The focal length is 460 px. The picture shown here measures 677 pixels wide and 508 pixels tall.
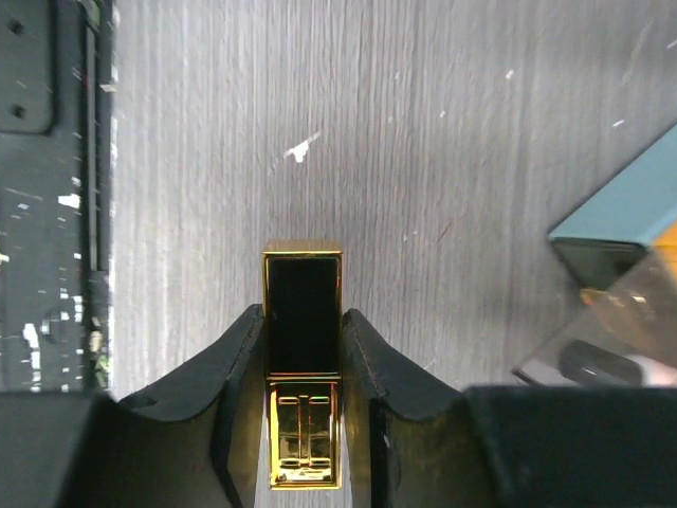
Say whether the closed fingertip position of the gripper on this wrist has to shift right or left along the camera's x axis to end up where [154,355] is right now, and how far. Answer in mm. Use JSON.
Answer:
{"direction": "left", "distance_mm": 90}

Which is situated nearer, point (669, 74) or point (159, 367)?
point (159, 367)

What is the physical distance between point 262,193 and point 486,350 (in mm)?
160

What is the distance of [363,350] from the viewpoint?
0.102 meters

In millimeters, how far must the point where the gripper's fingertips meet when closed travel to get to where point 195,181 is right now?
128

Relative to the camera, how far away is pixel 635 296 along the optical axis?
20.5 cm

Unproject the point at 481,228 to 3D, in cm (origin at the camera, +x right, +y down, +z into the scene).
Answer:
(8.2, -1.5, 26.9)

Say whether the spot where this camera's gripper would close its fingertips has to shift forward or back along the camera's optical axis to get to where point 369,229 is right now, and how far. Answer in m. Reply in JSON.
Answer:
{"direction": "forward", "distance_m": 0.110}

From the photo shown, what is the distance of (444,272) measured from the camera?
26.8cm

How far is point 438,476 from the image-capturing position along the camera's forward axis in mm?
47

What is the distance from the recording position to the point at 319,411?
0.436 ft

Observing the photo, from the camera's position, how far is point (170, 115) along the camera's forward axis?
238 mm

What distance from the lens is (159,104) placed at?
0.775 feet

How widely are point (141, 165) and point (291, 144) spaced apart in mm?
81

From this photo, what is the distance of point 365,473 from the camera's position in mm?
79

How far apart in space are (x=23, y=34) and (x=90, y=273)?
0.403 feet

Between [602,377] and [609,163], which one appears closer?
[602,377]

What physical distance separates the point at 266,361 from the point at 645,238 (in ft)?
0.580

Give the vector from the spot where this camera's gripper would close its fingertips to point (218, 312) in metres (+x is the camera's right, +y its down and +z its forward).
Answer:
(-0.055, 0.013, 0.101)

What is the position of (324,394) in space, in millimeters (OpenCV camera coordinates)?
(-4, 41, 132)

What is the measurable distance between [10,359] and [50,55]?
15.9cm

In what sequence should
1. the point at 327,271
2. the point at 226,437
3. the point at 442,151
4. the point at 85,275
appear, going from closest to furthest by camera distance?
the point at 226,437, the point at 327,271, the point at 85,275, the point at 442,151

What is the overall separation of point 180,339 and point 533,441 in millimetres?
240

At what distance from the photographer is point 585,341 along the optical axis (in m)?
0.201

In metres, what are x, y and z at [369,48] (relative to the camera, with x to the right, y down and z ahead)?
(0.017, -0.112, 0.251)

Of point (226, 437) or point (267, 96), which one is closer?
point (226, 437)

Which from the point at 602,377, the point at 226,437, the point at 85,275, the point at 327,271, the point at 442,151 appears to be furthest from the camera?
the point at 442,151
